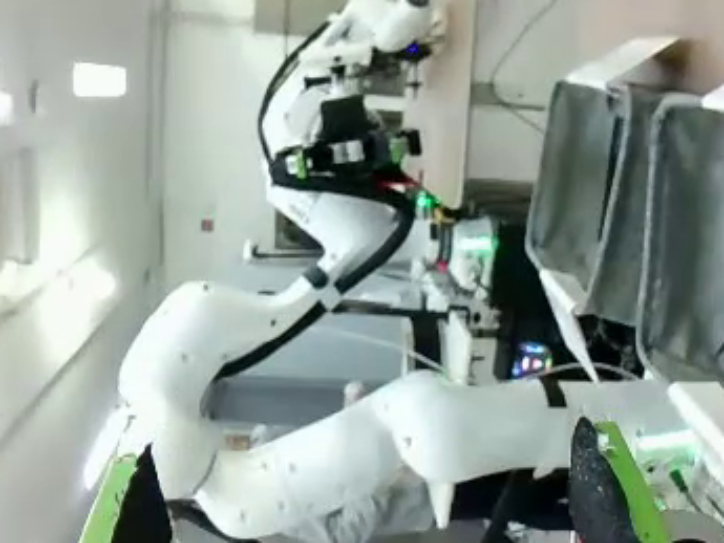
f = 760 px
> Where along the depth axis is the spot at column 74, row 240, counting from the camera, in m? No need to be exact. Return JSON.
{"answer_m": 3.92}
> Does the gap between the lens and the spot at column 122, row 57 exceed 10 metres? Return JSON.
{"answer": false}
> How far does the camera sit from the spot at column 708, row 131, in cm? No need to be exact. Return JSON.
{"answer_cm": 57}
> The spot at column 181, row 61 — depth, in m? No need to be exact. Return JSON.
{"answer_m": 5.32}
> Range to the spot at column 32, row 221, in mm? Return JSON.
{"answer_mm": 3353}
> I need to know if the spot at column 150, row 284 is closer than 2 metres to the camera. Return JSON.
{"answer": false}
